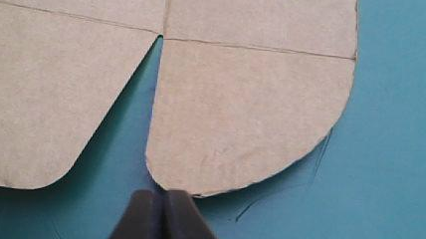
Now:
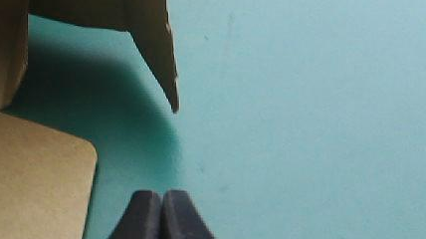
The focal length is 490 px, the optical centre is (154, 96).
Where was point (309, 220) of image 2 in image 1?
[402, 65]
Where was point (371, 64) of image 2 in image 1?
out of view
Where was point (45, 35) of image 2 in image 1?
out of view
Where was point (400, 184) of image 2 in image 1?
out of view
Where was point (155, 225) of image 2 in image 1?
on the gripper
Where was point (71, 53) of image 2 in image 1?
out of view
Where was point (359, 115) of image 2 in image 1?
out of view
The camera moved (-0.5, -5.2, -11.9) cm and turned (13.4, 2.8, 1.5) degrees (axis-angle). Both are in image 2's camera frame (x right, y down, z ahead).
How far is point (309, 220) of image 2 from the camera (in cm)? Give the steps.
Match in image 1: (402, 65)
Lens distortion: small
Corrected for the turn = (402, 65) rotated by (-13.4, -2.8, -1.5) degrees = (376, 174)
Disparity in x = 376 - 309 = 67 px
Pixels from centre = 376 - 154 = 222 px
Depth = (focal length · move right - pixels from centre · move ahead) / disparity = (490 · (-0.5) - 222 · (-11.9)) / 67 = (-245 - (-2641.8)) / 67 = 2396.8 / 67 = 35.8 cm
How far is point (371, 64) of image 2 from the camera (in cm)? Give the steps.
Match in image 1: out of view, so can't triangulate
Estimated depth ≈ 44.2 cm
